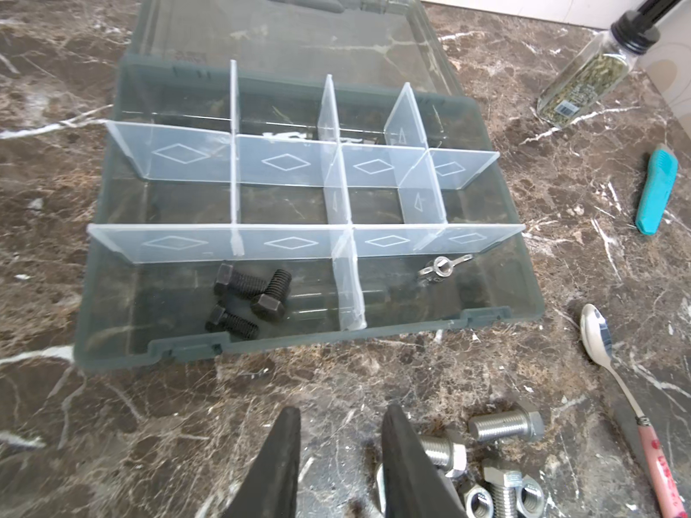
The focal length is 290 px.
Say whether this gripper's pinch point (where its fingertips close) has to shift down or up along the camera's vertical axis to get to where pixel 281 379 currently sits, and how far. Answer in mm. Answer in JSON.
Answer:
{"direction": "down", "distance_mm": 29}

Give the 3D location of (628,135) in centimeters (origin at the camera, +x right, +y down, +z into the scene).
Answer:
(40.2, -16.4, 42.0)

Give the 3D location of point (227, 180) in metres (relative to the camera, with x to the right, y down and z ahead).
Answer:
(-0.095, -0.059, 0.233)

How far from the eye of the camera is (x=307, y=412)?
0.202 m

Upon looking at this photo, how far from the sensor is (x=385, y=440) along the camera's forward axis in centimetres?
8.8

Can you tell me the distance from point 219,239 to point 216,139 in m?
0.064

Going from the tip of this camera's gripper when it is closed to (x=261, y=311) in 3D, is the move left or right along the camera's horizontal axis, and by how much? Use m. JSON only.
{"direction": "left", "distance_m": 0.055}

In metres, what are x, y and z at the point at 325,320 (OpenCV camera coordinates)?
(-0.015, 0.044, 0.222)

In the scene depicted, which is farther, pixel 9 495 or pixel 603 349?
pixel 603 349

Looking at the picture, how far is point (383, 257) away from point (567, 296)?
19.8 centimetres

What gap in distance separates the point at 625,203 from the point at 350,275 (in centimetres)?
39.5

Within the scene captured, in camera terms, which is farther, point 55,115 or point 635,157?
point 635,157

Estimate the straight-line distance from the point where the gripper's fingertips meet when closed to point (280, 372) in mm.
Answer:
122

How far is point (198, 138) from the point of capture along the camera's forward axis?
0.189 m

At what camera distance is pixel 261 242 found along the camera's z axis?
19.3 cm

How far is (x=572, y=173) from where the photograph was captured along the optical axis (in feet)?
1.187

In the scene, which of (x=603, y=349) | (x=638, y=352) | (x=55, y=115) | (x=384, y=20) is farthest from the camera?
(x=384, y=20)

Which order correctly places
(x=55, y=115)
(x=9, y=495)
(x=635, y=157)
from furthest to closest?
(x=635, y=157) → (x=55, y=115) → (x=9, y=495)

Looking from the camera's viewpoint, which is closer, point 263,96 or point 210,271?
point 210,271

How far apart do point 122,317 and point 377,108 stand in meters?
0.254

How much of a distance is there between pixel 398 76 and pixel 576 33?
386 millimetres

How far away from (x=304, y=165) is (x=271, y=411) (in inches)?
6.64

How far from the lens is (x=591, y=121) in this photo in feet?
1.341

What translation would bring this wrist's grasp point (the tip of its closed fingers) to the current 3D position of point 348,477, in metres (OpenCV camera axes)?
(0.004, 0.087, 0.101)

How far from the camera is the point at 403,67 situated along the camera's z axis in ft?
1.137

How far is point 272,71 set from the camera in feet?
0.960

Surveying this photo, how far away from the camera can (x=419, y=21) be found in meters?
0.372
